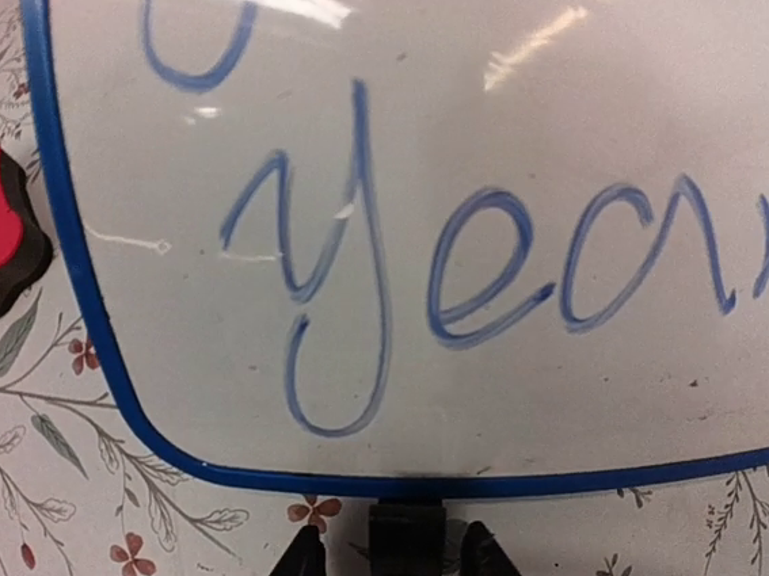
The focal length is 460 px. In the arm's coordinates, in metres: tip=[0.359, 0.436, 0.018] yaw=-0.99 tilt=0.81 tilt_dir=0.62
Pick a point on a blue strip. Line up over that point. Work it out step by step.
Blue strip: at (80, 255)
Going straight down, the gripper lands at: (392, 543)
Offset right in the image ~ -0.049 m
Offset up in the image ~ 0.048 m
Image right, in the arm's axes = (cos(yaw), sin(yaw)) = (cos(-0.99), sin(-0.99)) = (0.549, -0.836)
Image up, in the arm's axes = (-sin(yaw), cos(yaw)) = (0.836, 0.549)
Move = offset right * image right + offset up * image up = -0.049 * (0.549, -0.836) + 0.048 * (0.836, 0.549) = (0.013, 0.067) m
New position = tip + move = (0.359, 0.436) + (0.013, 0.067) = (0.372, 0.503) m
Length of the move = sqrt(0.013**2 + 0.067**2) = 0.068 m
Lined up before the move (within 0.02 m)? 0.068 >= 0.02, so no
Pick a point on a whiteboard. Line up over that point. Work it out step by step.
Whiteboard: at (440, 231)
Going straight down, the gripper lands at: (392, 543)
Offset right in the image ~ 0.009 m
Offset up in the image ~ 0.047 m
Image right, in the arm's axes = (cos(yaw), sin(yaw)) = (cos(-0.99), sin(-0.99)) = (0.549, -0.836)
Image up, in the arm's axes = (-sin(yaw), cos(yaw)) = (0.836, 0.549)
Move = offset right * image right + offset up * image up = 0.009 * (0.549, -0.836) + 0.047 * (0.836, 0.549) = (0.044, 0.018) m
New position = tip + move = (0.359, 0.436) + (0.044, 0.018) = (0.403, 0.454) m
Length of the move = sqrt(0.044**2 + 0.018**2) = 0.048 m
Lined up before the move (within 0.02 m)? 0.048 >= 0.02, so no
